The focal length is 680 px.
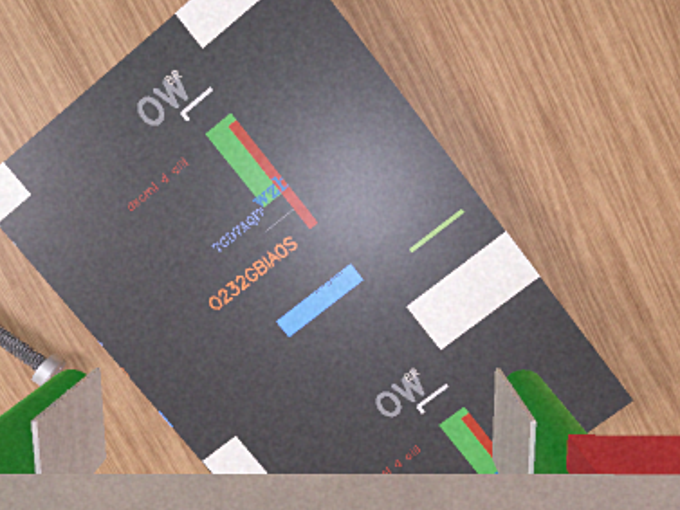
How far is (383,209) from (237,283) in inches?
2.62

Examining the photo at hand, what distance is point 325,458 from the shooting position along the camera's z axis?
288mm

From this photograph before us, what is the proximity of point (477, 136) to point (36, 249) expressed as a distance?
190mm

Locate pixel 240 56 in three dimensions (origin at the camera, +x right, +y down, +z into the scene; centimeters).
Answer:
(-3.8, -7.7, 26.9)

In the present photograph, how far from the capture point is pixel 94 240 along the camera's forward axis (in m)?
0.28

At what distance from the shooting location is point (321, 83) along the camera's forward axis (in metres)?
0.27

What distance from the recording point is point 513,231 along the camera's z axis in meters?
0.30

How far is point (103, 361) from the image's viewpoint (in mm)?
317

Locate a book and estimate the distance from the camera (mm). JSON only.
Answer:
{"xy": [287, 245], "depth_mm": 277}

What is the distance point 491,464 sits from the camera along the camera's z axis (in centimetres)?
28.4

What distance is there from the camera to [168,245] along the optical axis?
0.917ft

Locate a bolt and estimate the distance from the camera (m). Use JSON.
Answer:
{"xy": [8, 341], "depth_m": 0.308}

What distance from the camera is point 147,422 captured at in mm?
320

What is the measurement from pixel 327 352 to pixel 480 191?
0.10 metres

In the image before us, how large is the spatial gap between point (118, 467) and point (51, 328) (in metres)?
0.07

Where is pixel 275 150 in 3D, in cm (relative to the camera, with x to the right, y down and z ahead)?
(-2.6, -4.1, 27.2)
